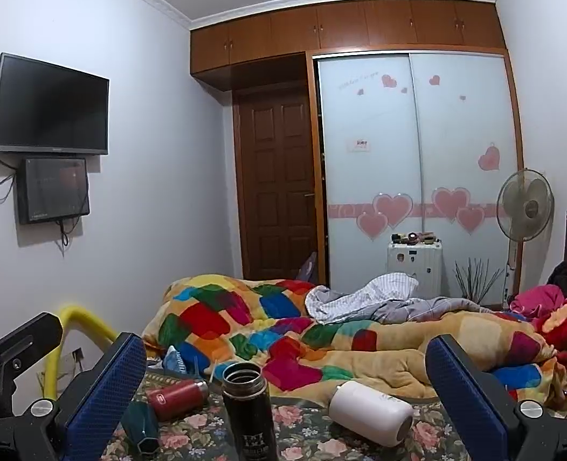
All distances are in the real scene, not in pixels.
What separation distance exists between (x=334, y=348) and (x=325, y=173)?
164.6 cm

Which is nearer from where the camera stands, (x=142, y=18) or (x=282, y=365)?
(x=282, y=365)

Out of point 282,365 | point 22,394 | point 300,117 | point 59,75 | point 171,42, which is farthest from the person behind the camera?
point 300,117

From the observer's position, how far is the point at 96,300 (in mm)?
1603

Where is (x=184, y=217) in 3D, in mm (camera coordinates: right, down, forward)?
(-784, -111, 2572)

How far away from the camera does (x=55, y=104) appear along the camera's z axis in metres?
1.23

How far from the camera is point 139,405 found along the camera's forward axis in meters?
0.52

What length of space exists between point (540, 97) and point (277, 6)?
6.833ft

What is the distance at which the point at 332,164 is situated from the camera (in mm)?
2420

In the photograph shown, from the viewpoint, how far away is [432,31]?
2015 millimetres

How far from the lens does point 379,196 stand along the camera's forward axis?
2.35 m

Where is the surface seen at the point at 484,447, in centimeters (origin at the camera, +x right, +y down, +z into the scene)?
(6.0, 6.3, 7.0)

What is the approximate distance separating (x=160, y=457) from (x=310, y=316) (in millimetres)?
913

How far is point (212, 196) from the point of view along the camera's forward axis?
9.917ft

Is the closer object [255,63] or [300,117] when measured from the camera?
[255,63]

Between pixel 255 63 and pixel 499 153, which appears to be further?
pixel 255 63

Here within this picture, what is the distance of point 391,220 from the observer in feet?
7.67

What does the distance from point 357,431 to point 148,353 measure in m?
0.90

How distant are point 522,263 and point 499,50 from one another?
5.367 feet

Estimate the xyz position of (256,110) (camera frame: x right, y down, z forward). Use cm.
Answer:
(-26.9, -119.5, 316.2)

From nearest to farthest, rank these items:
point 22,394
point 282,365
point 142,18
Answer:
point 282,365, point 22,394, point 142,18

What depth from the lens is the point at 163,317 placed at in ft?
3.77

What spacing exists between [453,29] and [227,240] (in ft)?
9.24
